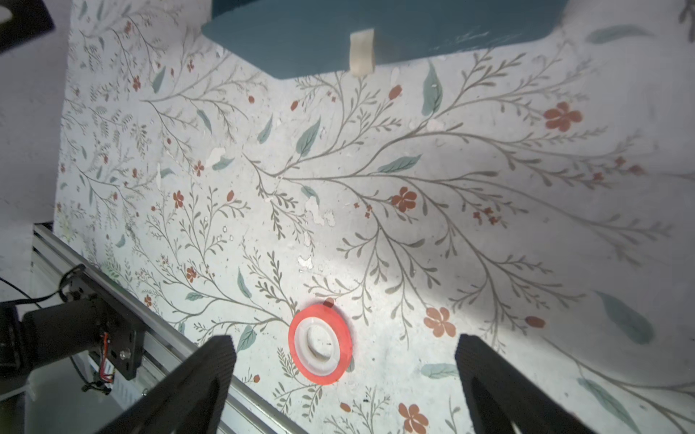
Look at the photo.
How far ahead, along the approach direction, is the red tape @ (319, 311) from the gripper fingers? 7.2 cm.
Measure the sideways offset of the red tape from the jaws. 2.0 cm left.
